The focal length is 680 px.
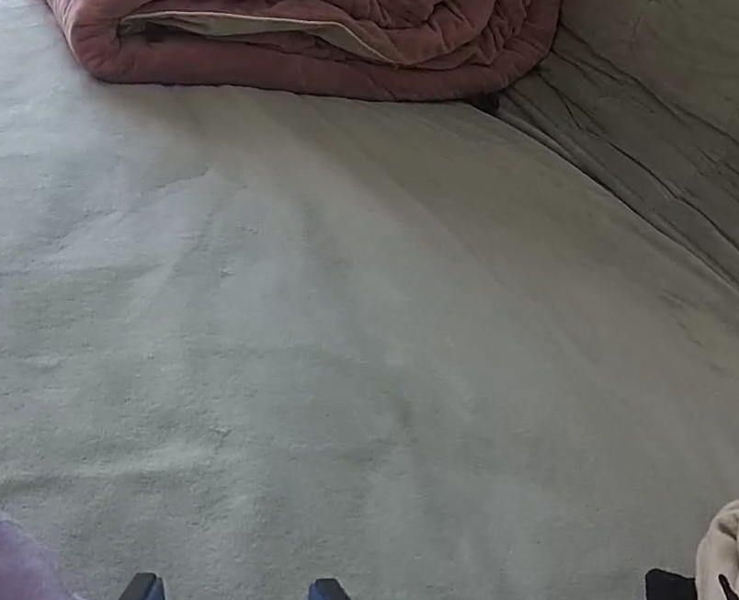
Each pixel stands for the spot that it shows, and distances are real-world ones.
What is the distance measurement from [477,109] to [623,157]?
0.165 meters

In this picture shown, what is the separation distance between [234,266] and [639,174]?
44.9 cm

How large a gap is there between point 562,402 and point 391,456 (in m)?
0.106

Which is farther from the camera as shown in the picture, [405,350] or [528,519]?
[405,350]

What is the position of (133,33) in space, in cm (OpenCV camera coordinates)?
(-18.7, -23.4, 52.9)

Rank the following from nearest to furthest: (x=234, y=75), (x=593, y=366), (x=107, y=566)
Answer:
(x=107, y=566), (x=593, y=366), (x=234, y=75)

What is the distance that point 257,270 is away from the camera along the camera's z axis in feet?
1.051

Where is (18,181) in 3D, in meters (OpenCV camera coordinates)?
(-0.186, -0.071, 0.336)

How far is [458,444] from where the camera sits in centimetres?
26.2

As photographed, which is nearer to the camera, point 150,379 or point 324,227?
point 150,379

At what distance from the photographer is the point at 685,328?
0.425 meters

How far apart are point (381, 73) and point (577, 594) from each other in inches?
21.26

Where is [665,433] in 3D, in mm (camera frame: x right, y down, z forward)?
(152, 60, 319)

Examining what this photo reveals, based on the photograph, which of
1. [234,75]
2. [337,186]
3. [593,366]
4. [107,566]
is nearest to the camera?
[107,566]

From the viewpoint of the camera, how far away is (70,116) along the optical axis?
0.432m

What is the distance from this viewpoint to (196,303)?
284 millimetres

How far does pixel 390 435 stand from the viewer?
0.830 feet

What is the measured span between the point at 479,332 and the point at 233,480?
0.538 feet

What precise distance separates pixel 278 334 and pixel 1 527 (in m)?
0.144

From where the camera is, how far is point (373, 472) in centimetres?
23.5

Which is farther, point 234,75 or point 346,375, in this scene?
point 234,75

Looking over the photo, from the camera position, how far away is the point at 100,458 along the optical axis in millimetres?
202

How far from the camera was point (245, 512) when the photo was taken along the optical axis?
201 millimetres
